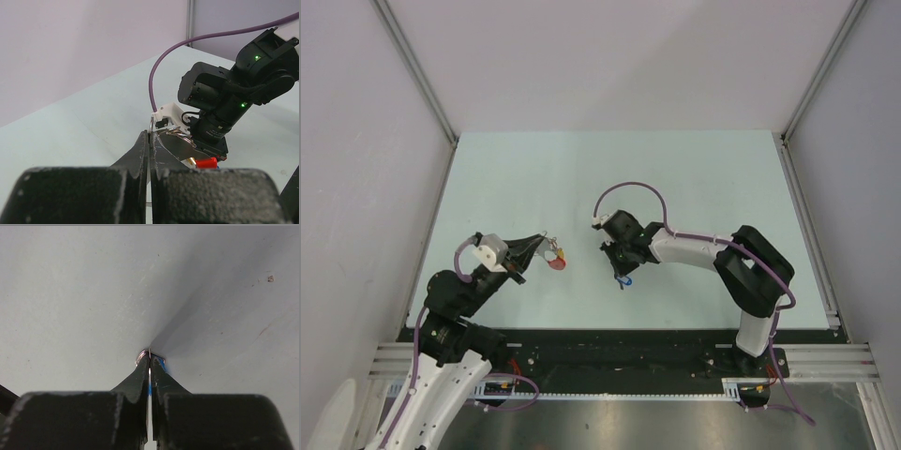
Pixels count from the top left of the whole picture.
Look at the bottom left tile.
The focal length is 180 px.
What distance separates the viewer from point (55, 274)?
138 mm

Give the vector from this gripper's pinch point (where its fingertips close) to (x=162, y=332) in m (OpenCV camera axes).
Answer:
(0.010, -0.022, -0.005)

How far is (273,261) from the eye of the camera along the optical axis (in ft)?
0.375

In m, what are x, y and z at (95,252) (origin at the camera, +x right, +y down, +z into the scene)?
(-0.040, -0.061, 0.128)

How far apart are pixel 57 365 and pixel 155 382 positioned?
0.127 metres

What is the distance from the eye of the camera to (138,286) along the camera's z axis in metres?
0.133

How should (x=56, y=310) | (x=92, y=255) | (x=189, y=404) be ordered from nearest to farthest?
1. (x=189, y=404)
2. (x=92, y=255)
3. (x=56, y=310)

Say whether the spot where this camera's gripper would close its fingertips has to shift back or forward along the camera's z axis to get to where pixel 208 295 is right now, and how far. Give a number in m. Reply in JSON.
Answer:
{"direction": "back", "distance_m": 0.021}

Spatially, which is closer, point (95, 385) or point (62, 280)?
point (62, 280)

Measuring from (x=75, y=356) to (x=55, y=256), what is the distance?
8.5 cm

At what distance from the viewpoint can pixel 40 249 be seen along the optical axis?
0.435 ft

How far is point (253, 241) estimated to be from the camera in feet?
0.366

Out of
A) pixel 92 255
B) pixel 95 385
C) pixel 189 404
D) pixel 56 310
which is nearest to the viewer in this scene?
pixel 189 404

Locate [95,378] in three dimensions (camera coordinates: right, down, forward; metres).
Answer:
(-0.054, 0.038, 0.175)

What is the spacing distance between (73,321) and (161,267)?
8.5cm

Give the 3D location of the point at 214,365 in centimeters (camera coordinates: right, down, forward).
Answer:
(5.2, 2.2, 15.0)

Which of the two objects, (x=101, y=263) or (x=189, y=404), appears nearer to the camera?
(x=189, y=404)

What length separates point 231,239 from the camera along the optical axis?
11.3cm

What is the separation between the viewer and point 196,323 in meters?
0.138

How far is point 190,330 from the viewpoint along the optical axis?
0.141 m

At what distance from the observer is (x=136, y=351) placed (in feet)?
0.510

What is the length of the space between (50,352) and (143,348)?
0.091 metres

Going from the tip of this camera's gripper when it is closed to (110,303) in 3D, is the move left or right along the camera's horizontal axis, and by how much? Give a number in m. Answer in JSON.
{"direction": "left", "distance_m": 0.031}

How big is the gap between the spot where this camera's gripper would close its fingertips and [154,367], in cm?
3.6

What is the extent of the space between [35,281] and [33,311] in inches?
1.03

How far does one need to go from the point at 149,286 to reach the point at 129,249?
0.028 m

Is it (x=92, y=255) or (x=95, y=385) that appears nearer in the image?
(x=92, y=255)
